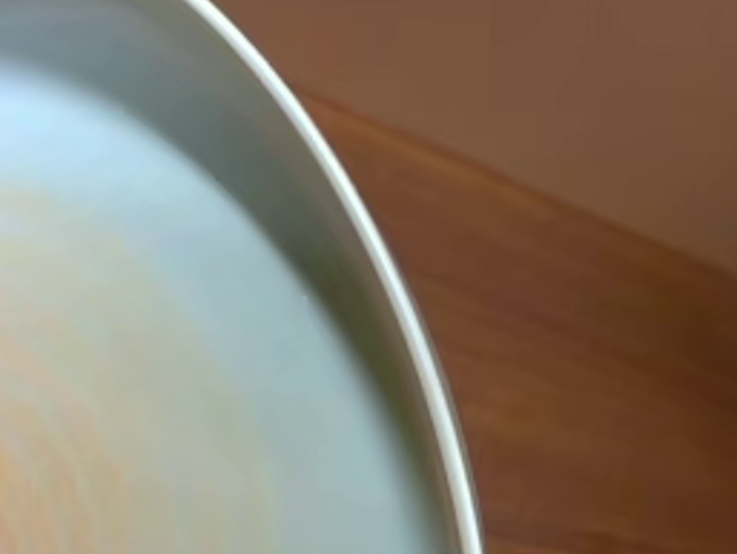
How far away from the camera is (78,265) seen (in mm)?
123

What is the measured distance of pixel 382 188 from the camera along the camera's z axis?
19.96 inches

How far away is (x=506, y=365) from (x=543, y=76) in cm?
16.1

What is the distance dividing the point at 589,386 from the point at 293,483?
428 millimetres

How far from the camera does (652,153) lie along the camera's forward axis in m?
0.561

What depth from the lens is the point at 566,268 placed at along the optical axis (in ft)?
1.855

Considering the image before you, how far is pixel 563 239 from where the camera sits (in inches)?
22.88

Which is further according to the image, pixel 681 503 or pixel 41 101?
pixel 681 503

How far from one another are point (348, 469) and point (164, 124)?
47 mm

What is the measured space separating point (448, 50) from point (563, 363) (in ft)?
0.599

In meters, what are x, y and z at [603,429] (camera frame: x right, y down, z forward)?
(0.130, 0.084, 0.502)

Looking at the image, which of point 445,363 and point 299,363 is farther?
point 445,363

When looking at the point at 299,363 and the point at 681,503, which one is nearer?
the point at 299,363

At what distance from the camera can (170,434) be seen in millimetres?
119

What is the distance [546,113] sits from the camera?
52.9 cm

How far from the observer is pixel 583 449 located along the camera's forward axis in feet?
1.589

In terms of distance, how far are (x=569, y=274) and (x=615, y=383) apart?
75 millimetres

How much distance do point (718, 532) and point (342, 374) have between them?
0.470 m

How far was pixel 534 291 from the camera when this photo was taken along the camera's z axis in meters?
0.533

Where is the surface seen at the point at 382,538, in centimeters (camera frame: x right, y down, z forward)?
(0.2, 3.0, 10.7)

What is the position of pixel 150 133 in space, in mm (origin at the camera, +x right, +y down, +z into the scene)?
(-26, -18, 118)
